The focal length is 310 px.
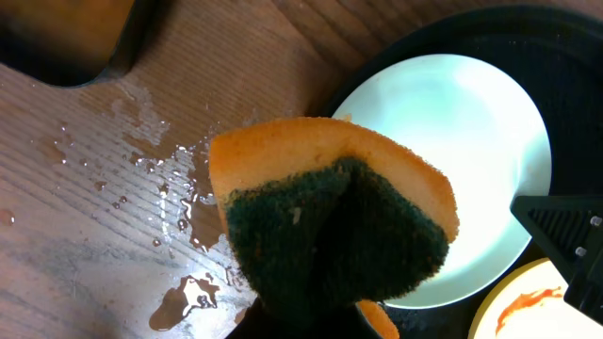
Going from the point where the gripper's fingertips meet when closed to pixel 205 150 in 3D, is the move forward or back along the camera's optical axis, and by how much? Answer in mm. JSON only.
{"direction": "forward", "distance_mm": 118}

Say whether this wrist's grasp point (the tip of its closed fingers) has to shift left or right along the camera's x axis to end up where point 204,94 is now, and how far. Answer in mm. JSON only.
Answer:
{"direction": "left", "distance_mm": 66}

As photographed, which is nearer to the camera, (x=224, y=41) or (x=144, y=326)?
(x=224, y=41)

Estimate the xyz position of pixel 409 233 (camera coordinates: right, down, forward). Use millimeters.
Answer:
(22, 13, 64)

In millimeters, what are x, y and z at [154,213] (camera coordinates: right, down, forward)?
(-106, 31, 217)

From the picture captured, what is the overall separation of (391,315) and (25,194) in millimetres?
286

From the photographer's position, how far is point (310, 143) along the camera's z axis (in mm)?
70

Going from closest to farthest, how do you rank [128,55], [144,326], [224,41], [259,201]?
[259,201] < [128,55] < [224,41] < [144,326]

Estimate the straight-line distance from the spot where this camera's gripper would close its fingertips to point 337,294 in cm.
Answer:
2.8

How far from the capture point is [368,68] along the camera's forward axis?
20.8 cm

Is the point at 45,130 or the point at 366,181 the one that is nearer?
the point at 366,181

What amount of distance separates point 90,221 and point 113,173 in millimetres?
39

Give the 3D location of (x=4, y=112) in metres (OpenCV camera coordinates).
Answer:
(-0.190, -0.036, 0.192)

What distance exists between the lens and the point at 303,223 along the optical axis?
65 mm

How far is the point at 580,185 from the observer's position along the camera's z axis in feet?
0.848

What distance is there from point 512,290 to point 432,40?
0.213 metres

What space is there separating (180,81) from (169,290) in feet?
0.504

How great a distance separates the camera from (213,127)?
212 millimetres

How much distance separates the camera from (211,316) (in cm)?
23.8

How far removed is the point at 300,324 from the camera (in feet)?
0.208

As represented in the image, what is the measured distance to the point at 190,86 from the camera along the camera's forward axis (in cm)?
20.5

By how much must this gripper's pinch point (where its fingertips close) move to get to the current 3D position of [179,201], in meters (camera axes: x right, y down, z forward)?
(-0.088, -0.011, 0.123)

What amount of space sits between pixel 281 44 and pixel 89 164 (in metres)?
0.153

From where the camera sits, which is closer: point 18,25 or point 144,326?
point 18,25

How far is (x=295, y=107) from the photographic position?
0.217m

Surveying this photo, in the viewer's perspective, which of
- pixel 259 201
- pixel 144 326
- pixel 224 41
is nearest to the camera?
pixel 259 201

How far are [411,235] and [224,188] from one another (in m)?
0.041
